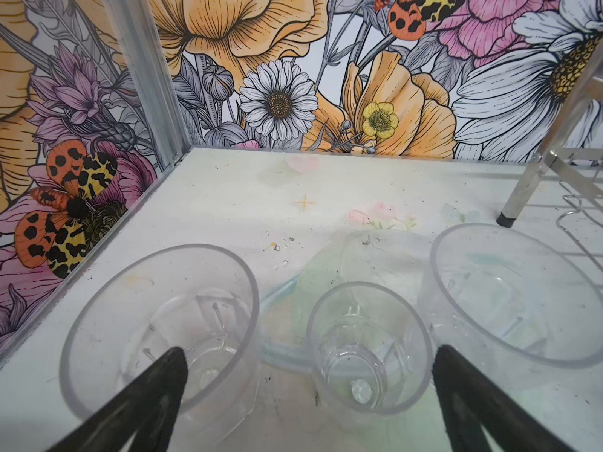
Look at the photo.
(1) Let me know the depth of the spot at pixel (40, 356). (in cm) Roughly is fine. Reply in plain English.
Solution: Looking through the camera, the spot at pixel (40, 356) is about 20 cm away.
(2) The spot at pixel (81, 129) vs the spot at pixel (171, 149): is the first one farther from the camera?
Solution: Nope.
(3) Estimate how far from the lens the spot at pixel (278, 233) is. (in cm) Roughly is fine. Reply in plain English.
Solution: The z-distance from the camera to the spot at pixel (278, 233) is 29 cm.
(4) Compared with the spot at pixel (230, 156), is the spot at pixel (97, 141) farther from the camera?
Solution: Nope.
(5) Depth estimate for the spot at pixel (334, 162), please. (in cm) Roughly is fine. Reply in plain English.
Solution: The spot at pixel (334, 162) appears at a camera distance of 40 cm.
